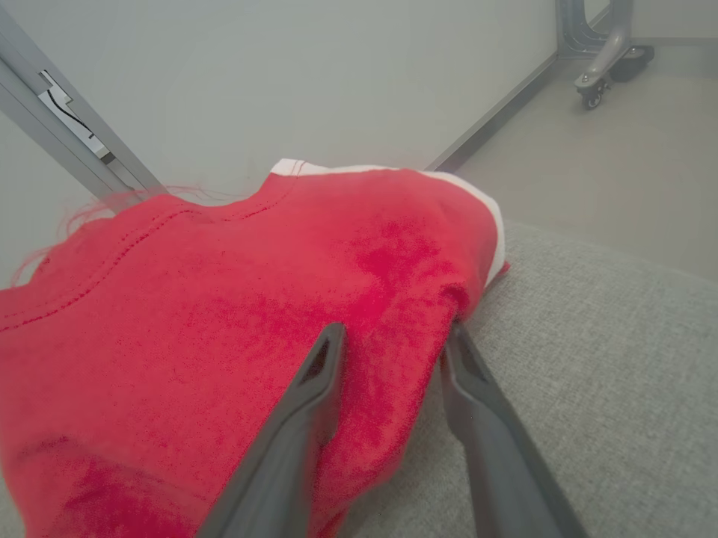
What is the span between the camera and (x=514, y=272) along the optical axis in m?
0.16

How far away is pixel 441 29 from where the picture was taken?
2.193 ft

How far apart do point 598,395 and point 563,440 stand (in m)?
0.02

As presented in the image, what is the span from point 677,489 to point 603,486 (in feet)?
0.07

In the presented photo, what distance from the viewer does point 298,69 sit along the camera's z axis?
22.08 inches

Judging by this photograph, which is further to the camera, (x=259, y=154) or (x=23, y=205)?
(x=259, y=154)

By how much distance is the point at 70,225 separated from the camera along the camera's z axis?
0.47 m

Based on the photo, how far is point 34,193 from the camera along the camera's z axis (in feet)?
1.45

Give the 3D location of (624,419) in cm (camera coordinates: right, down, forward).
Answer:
(8.5, 4.8, 10.7)

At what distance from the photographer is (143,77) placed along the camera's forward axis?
0.47 m

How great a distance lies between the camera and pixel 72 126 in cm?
44.6

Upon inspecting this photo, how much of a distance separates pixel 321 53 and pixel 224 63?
5.64 inches

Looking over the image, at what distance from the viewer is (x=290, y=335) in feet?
0.44

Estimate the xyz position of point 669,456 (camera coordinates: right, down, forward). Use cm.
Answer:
(9.2, 5.5, 9.6)

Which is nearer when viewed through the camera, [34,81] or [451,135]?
[34,81]

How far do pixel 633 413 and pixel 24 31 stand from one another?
1.958ft

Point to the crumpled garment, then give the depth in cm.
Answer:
(208, 336), 14.4 cm

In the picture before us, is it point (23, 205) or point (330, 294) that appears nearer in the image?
point (330, 294)
